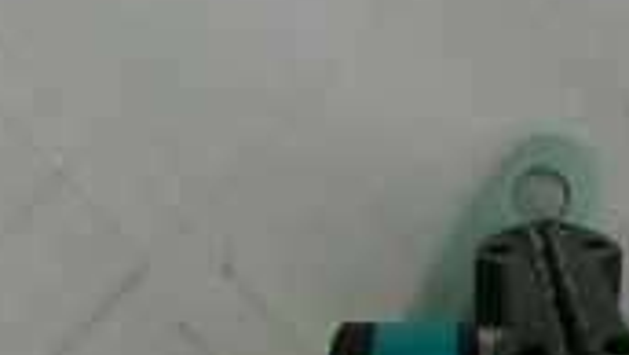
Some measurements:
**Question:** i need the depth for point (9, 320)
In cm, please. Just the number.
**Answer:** 13.0

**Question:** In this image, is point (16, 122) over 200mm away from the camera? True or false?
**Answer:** False.

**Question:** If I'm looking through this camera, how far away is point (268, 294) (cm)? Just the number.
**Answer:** 12.0

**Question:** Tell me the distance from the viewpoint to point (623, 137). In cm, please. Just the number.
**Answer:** 10.9

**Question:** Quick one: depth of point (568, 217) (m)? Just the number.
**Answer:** 0.109

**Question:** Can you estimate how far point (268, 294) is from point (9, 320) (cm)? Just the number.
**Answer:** 4.1

